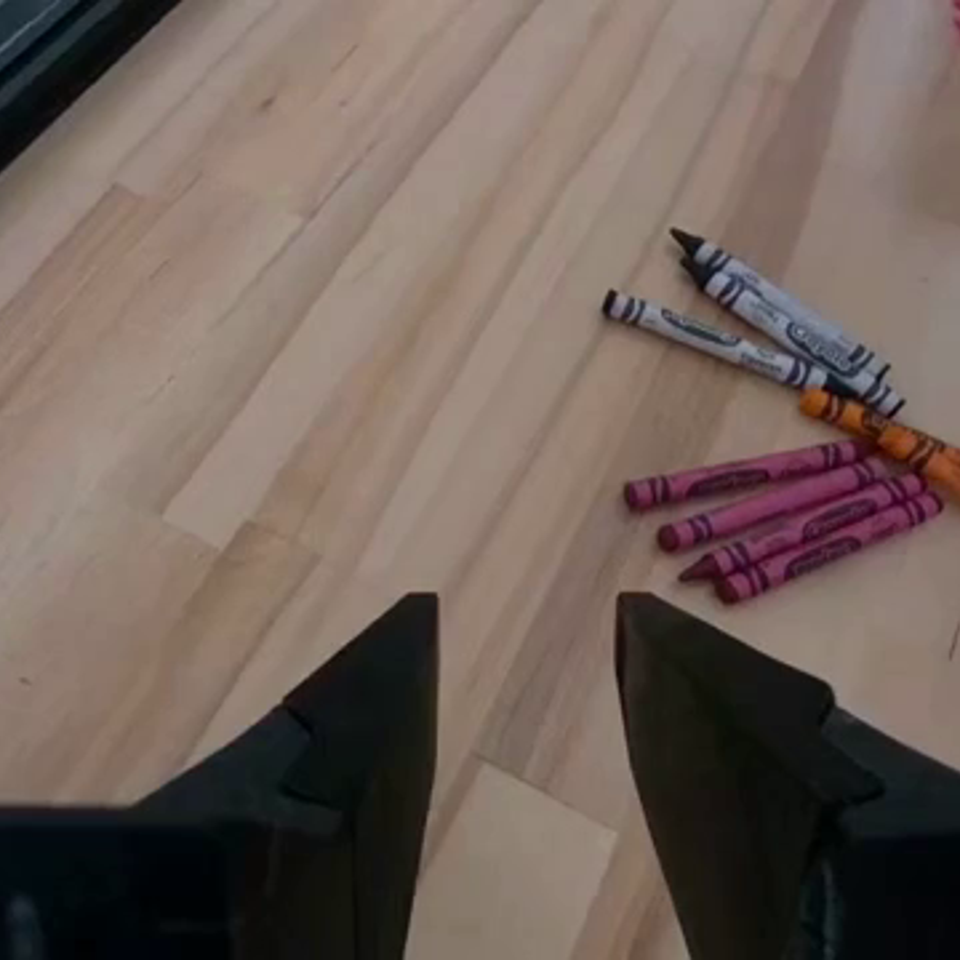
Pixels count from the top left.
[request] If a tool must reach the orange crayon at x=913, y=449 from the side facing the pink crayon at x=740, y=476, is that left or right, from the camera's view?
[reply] left
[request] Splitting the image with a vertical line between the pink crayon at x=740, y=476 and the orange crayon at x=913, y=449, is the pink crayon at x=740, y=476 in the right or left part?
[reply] left
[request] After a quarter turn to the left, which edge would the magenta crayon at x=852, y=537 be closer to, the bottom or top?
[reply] top
